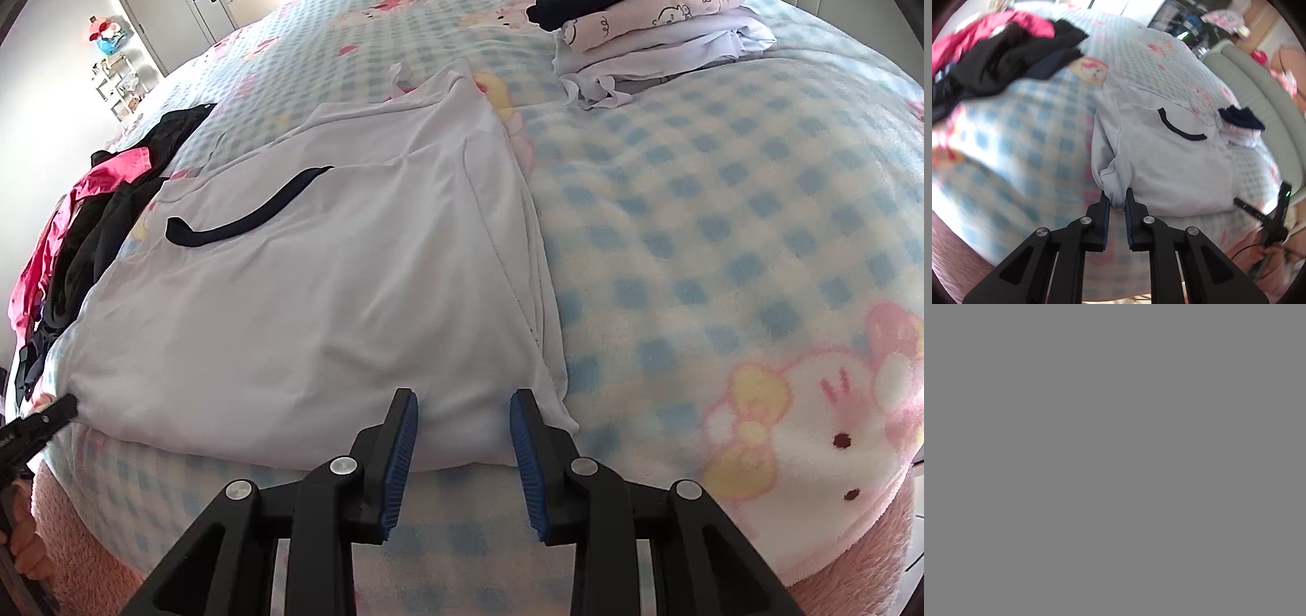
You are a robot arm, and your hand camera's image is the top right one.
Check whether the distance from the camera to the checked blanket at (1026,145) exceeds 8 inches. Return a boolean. False
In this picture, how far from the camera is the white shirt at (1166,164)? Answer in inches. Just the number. 7.6
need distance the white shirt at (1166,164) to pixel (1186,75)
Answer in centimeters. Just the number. 65.4
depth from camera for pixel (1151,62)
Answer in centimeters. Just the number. 45.5
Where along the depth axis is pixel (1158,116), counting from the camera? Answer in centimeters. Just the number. 24.1
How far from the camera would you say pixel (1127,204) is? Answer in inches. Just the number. 3.9
